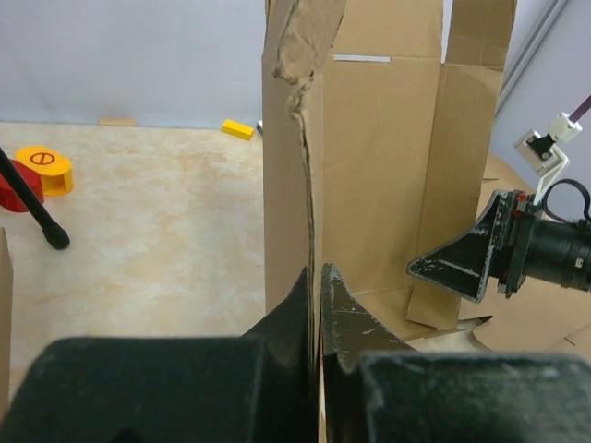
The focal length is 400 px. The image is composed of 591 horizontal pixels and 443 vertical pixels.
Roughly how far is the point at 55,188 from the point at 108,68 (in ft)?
0.698

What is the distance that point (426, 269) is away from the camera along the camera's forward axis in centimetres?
38.3

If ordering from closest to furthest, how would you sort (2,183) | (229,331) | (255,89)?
(229,331) → (2,183) → (255,89)

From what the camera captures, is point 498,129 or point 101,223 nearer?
point 101,223

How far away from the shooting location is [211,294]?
16.94 inches

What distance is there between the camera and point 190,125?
2.277ft

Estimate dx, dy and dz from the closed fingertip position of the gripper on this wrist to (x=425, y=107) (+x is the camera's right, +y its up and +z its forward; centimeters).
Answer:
(11.0, 12.5, 21.2)

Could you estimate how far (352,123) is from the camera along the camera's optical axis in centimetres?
35.0

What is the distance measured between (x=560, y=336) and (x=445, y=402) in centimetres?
57.6

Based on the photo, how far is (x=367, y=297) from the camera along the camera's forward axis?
43.1cm

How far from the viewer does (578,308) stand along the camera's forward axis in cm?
53.4

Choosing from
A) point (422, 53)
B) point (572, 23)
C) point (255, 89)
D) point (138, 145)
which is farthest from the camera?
point (572, 23)

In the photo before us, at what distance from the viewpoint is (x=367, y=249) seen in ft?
1.342

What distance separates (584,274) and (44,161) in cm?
56.6

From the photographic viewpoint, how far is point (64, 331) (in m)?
0.363

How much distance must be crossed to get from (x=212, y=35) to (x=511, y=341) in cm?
59.0

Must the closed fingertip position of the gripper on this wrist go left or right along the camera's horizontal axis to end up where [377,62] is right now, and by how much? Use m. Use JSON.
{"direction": "right", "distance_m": 0.060}

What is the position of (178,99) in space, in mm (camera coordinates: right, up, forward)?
(-188, 198, 658)

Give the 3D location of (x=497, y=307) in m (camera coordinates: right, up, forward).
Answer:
(0.260, -0.111, 0.495)

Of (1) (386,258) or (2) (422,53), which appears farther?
(1) (386,258)

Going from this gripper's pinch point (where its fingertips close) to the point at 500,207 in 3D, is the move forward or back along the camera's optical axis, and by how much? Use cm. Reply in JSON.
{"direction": "forward", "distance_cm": 17.6}

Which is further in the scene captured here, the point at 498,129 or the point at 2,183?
the point at 498,129

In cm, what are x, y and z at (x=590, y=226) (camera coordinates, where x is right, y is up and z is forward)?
(25.7, -0.4, 32.8)

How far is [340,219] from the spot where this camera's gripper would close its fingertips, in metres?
0.241

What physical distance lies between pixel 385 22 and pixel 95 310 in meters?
0.365

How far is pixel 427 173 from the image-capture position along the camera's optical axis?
38.9cm

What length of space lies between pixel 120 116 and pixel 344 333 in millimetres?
654
